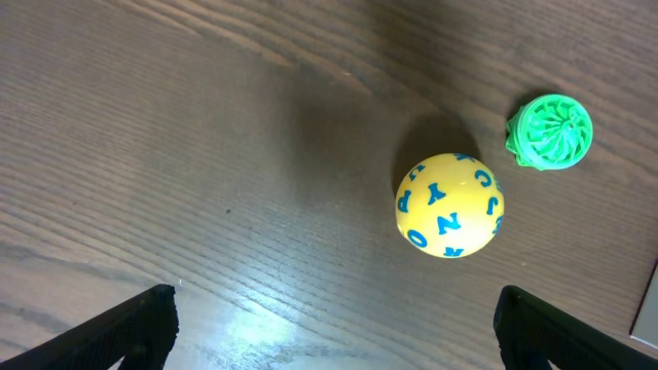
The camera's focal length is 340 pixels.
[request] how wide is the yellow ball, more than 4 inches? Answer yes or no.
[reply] No.
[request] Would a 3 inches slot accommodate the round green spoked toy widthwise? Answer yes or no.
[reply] Yes.
